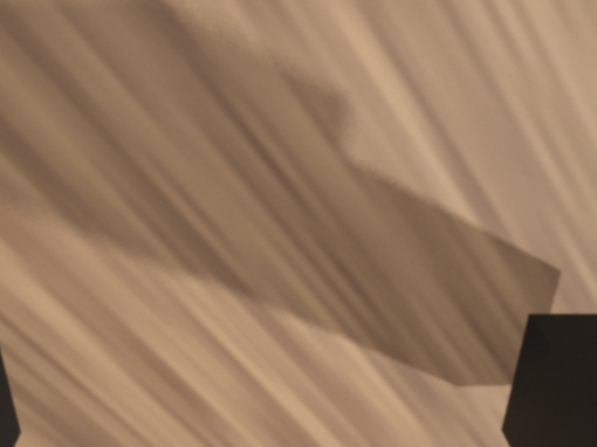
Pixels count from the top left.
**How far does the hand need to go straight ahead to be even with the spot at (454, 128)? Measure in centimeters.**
0.7

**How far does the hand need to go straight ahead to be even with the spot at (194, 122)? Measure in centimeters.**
0.6

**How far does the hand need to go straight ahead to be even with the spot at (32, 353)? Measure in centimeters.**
0.6

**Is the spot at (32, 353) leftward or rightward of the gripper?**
left

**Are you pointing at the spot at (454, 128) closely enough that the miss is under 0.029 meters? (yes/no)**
no

